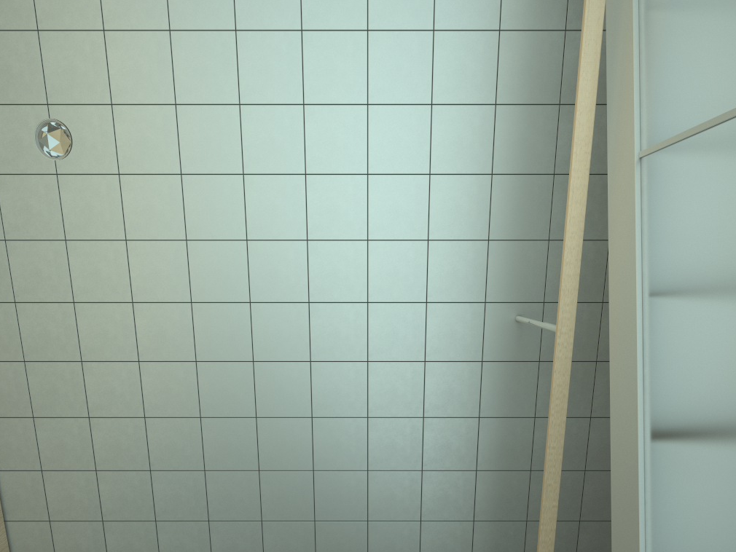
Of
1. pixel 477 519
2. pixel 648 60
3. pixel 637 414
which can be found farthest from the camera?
pixel 477 519

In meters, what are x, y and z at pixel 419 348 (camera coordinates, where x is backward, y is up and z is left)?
(-3.51, -0.40, -0.29)

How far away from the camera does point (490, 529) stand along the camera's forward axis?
3504 mm

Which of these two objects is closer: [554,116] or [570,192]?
[570,192]

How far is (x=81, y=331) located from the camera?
11.5 ft

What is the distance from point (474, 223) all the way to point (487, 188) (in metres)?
0.18

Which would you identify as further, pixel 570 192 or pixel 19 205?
pixel 19 205

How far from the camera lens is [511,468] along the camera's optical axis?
11.5 feet

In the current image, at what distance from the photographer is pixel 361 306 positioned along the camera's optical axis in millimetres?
3508

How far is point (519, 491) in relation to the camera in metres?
3.51

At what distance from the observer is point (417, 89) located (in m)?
3.51

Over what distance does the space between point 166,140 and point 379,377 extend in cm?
164

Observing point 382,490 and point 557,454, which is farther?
point 382,490

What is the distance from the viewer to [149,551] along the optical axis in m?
3.50

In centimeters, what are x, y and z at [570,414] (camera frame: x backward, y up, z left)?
(-351, -77, -117)

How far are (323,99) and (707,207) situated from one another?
2.13 m

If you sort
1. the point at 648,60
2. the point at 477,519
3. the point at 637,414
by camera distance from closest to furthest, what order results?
1. the point at 637,414
2. the point at 648,60
3. the point at 477,519

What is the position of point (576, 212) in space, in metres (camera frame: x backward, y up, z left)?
(-2.65, 0.24, -0.83)

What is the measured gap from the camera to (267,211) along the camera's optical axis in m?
3.51

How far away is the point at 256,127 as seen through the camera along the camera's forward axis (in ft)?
11.5

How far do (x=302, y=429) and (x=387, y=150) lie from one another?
5.09 ft

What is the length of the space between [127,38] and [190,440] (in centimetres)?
205

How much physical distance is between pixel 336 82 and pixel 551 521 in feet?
7.88
